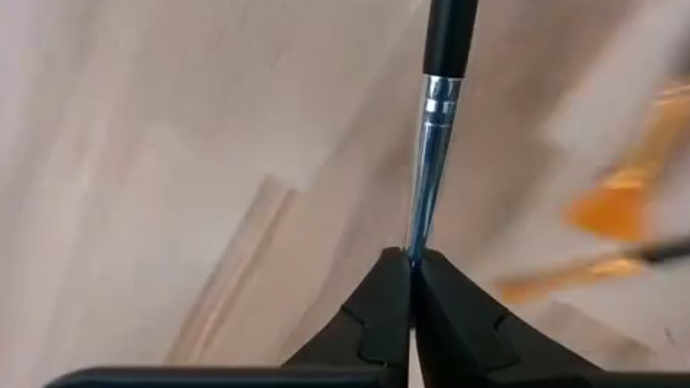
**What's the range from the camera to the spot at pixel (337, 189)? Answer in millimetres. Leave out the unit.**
127

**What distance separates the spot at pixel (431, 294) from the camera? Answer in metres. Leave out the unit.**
0.081

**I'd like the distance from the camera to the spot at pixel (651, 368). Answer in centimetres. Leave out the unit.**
15.4

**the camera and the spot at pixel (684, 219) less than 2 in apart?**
no

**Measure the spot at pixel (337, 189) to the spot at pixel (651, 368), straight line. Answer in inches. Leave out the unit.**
5.0

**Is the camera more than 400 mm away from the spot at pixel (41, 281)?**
no

